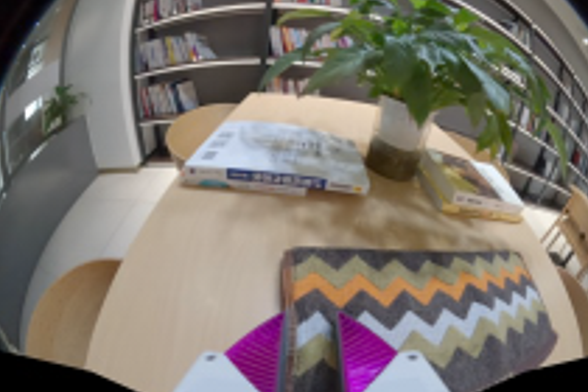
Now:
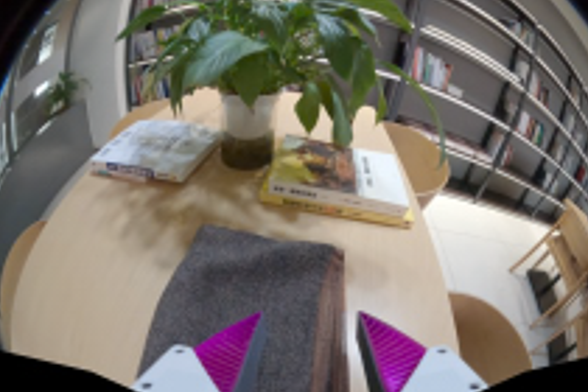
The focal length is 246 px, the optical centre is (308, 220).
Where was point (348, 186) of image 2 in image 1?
[493, 193]
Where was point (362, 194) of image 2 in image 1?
[503, 199]
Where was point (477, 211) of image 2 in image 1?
hidden
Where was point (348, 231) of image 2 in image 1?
[500, 229]
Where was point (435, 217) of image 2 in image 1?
hidden
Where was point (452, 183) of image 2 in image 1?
hidden
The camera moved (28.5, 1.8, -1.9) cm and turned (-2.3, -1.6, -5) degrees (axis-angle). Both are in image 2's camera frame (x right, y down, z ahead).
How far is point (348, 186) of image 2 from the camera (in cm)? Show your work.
In image 1: (493, 193)
Lens distortion: too large to triangulate
Estimated depth ≈ 34.8 cm
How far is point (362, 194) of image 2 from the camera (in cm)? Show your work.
In image 1: (503, 199)
Lens distortion: too large to triangulate
Estimated depth ≈ 33.9 cm
